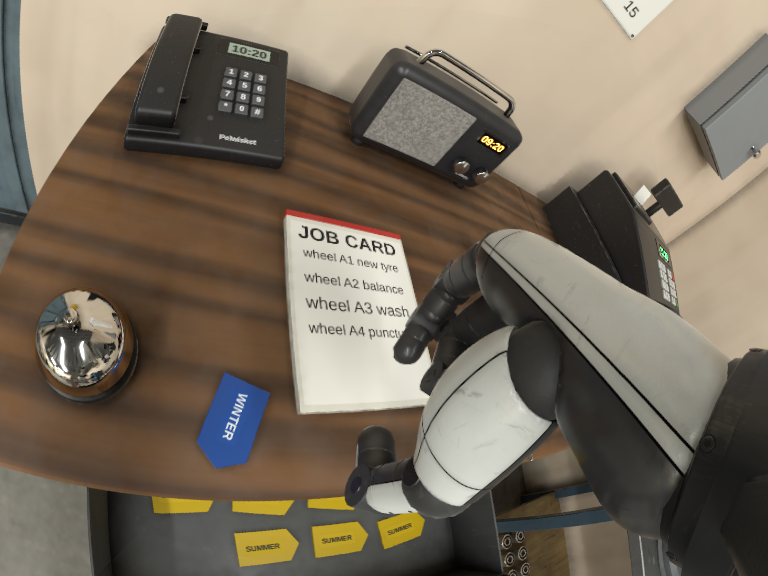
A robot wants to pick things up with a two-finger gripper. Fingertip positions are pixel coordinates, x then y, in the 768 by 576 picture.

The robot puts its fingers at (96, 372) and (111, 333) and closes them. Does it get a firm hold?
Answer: No

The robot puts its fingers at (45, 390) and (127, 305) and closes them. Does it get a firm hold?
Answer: Yes

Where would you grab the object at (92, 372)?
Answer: [[37, 378], [135, 317]]

